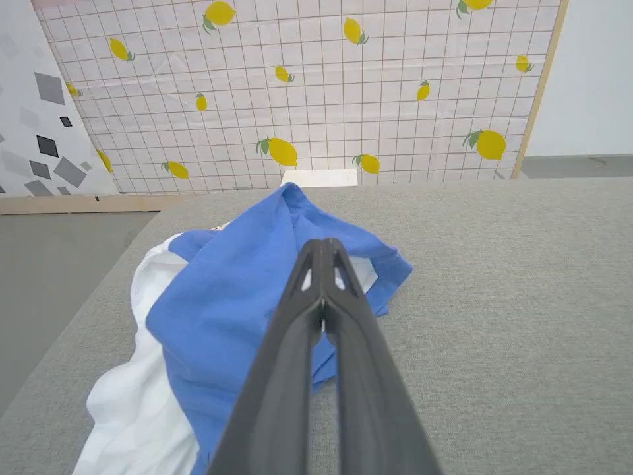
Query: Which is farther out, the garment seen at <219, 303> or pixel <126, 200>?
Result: pixel <126, 200>
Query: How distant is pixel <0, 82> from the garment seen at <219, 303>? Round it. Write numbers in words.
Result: one hundred sixteen centimetres
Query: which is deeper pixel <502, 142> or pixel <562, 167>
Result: pixel <562, 167>
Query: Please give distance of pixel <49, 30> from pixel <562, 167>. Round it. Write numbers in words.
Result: one hundred sixty-two centimetres
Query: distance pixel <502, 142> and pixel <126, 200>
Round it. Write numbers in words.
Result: one hundred twenty centimetres
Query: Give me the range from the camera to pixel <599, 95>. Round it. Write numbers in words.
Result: ninety-seven centimetres
